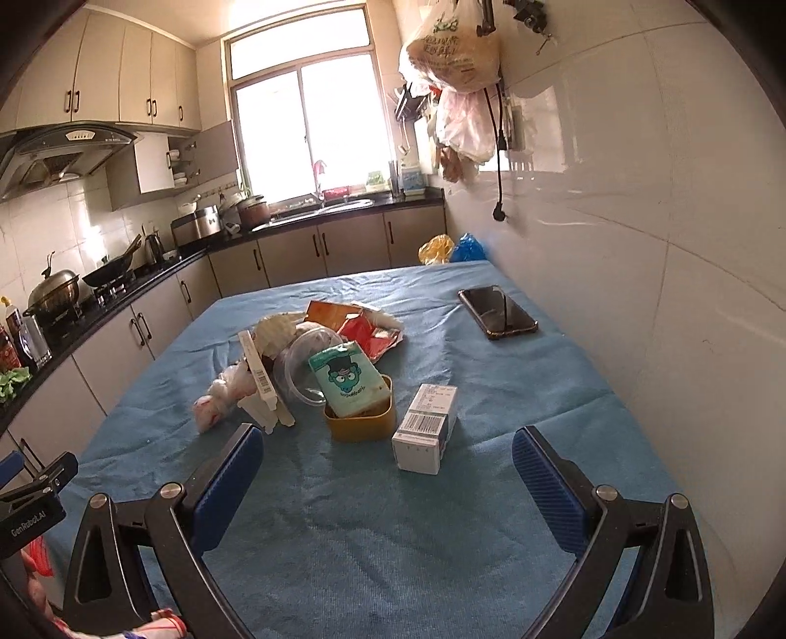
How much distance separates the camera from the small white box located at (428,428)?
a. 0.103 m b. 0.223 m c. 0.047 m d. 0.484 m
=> b.
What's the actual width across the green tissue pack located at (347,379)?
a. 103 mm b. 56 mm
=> b.
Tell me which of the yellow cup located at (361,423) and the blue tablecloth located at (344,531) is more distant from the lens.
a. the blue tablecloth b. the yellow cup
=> b.
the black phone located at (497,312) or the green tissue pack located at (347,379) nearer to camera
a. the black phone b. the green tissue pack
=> b.
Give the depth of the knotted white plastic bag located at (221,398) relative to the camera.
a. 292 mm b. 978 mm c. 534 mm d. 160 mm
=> a.
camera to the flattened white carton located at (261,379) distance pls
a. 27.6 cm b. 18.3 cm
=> a.
